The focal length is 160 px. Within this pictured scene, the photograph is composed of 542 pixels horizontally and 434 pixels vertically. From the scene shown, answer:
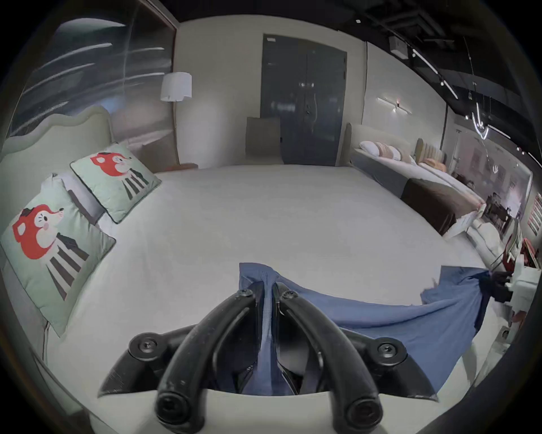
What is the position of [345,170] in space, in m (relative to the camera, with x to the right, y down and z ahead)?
(0.562, -0.356, 1.114)

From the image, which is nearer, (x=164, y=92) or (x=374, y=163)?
(x=164, y=92)

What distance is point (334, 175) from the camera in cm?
98.4

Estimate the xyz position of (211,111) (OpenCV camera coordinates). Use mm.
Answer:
(-888, -1566, 1952)

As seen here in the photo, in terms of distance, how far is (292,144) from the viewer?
251.5 cm

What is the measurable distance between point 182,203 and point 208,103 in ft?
6.92

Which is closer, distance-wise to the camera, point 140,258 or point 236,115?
point 140,258

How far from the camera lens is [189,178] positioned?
2.792 ft

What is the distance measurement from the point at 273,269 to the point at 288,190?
45.2cm

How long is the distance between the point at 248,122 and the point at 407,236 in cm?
170.1

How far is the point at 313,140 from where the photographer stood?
8.282 feet

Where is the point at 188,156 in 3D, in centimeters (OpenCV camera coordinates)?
(-132.6, -95.8, 222.9)

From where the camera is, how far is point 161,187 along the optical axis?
0.75 meters

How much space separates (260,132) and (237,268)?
1.57 metres

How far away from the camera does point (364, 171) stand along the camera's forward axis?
2.20m

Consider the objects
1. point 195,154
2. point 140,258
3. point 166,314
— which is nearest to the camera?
point 166,314

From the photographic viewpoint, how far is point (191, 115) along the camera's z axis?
1.90 meters

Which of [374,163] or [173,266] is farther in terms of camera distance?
[374,163]

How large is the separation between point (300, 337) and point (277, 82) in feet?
9.12

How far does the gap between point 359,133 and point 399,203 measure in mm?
2249

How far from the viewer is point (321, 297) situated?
0.983ft

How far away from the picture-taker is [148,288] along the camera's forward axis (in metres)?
0.29

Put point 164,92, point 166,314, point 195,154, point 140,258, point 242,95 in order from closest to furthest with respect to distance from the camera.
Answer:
point 166,314, point 140,258, point 164,92, point 242,95, point 195,154
